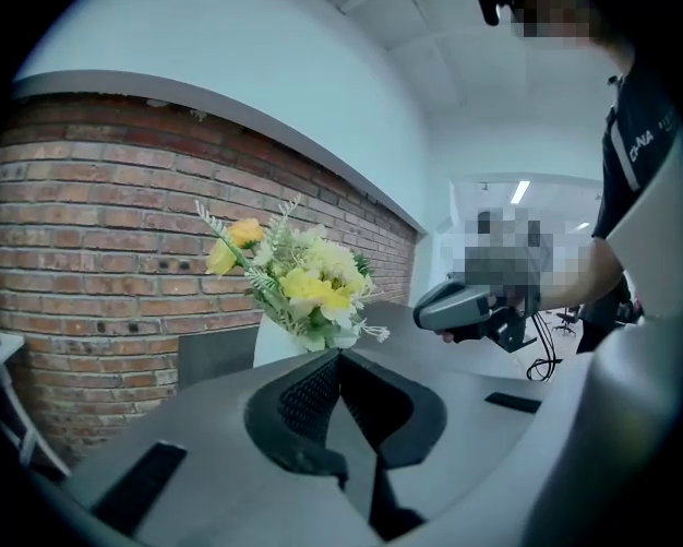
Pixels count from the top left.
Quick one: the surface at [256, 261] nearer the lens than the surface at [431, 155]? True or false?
True

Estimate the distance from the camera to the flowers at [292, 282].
150 mm

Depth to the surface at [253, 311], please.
549 mm

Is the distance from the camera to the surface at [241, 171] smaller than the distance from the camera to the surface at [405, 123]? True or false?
True

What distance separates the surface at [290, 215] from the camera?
614 mm

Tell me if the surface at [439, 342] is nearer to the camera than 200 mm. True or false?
False

